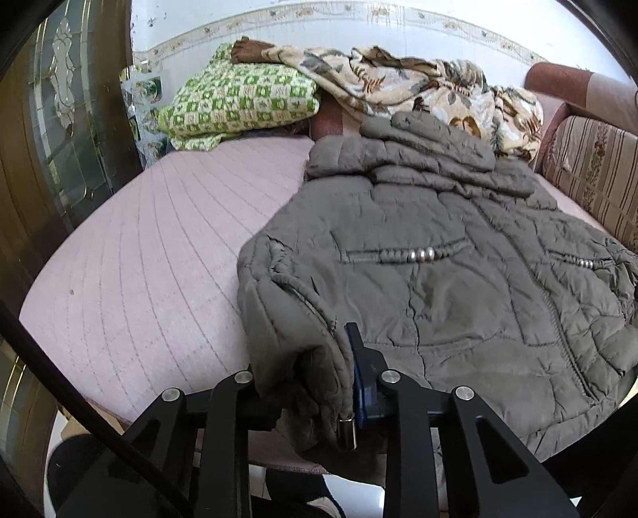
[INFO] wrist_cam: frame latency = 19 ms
(1) the depth at the olive quilted jacket @ <418, 255>? A rough figure will do.
Solution: 202mm
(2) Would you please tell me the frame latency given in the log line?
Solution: 19 ms
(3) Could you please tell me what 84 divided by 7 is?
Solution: 84 divided by 7 is 12.
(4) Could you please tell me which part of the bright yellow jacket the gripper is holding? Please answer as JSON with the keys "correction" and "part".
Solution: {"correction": "The jacket is grey-olive, not bright yellow", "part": "the end of a sleeve"}
(5) Quick one: the point @ <346, 432> or the bed @ <139, 247>, which is farther out from the camera?
Solution: The bed
(6) Report the depth value at the green checked blanket @ <243, 100>. A rough figure will do.
Solution: 550mm
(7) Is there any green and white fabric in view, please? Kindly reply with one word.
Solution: Yes
(8) What's the z-distance of the floral blanket @ <438, 84> from the camera? A rough figure will do.
Solution: 559mm
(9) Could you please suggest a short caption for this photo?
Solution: Gripper holding a puffy jacket
